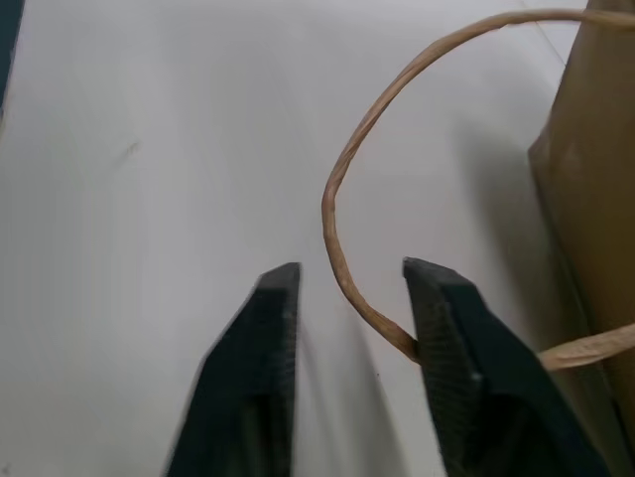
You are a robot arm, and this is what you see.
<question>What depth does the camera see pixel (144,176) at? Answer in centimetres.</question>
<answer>15.2</answer>
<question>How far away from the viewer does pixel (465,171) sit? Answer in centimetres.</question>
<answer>20.8</answer>
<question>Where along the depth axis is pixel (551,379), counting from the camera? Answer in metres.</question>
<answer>0.061</answer>
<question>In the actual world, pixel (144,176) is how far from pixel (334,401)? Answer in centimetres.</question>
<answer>11.0</answer>
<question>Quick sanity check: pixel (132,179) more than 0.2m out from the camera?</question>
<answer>nope</answer>
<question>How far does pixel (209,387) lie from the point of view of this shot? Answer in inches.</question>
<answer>2.5</answer>
